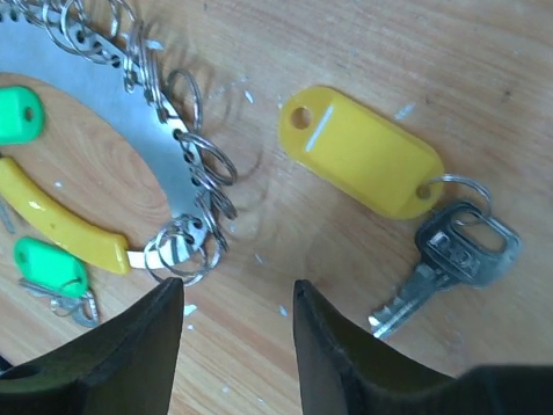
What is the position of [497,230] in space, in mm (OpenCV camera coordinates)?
(58, 6, 121)

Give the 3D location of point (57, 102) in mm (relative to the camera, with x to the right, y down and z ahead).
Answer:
(-85, -41, 172)

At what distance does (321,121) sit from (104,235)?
10.4 cm

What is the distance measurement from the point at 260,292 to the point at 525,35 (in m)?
0.109

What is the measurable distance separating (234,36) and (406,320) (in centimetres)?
10.1

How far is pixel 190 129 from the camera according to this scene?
14.9 centimetres

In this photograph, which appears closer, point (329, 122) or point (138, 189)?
point (329, 122)

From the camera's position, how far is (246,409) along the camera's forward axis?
185mm

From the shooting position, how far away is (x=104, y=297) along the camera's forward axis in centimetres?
20.0

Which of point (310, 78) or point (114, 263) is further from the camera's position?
point (114, 263)

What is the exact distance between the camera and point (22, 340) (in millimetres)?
243

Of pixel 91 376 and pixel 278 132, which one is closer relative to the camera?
pixel 91 376

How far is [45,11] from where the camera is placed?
0.514ft

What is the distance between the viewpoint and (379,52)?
12.0 centimetres

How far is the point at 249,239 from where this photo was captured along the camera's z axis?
15.6 cm

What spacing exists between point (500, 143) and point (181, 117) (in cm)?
9.4

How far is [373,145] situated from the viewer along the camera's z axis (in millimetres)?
123

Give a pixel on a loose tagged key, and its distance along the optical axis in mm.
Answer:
(387, 189), 124 mm

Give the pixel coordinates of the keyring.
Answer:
[108,108]

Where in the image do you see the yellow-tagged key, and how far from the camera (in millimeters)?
[359, 148], 124 millimeters
